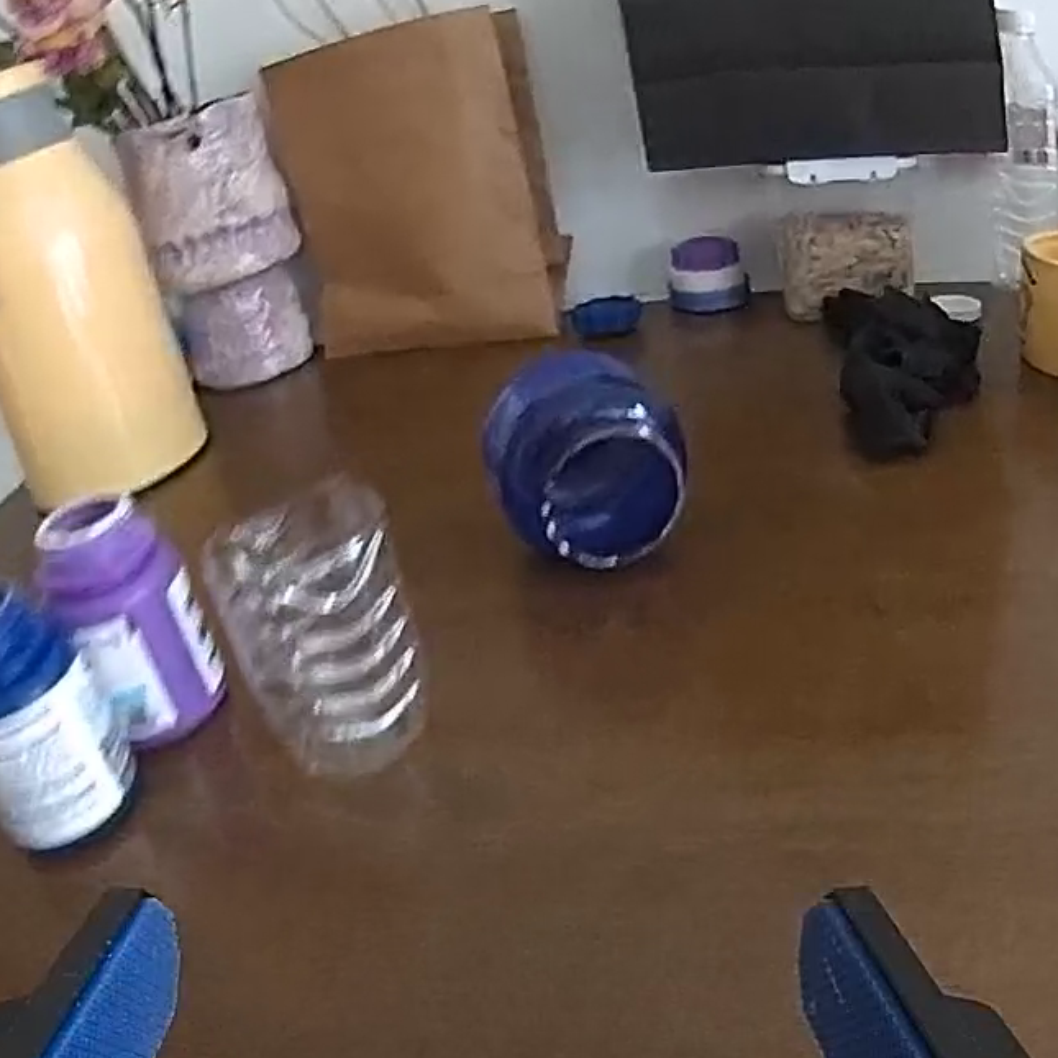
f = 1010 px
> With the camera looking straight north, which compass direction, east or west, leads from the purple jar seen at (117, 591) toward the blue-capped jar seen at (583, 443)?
East.
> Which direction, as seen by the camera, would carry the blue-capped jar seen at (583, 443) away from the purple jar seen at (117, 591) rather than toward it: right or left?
Right.
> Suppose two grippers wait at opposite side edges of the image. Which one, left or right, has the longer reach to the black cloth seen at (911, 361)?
Left.
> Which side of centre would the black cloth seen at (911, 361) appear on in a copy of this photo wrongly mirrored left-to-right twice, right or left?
Right.
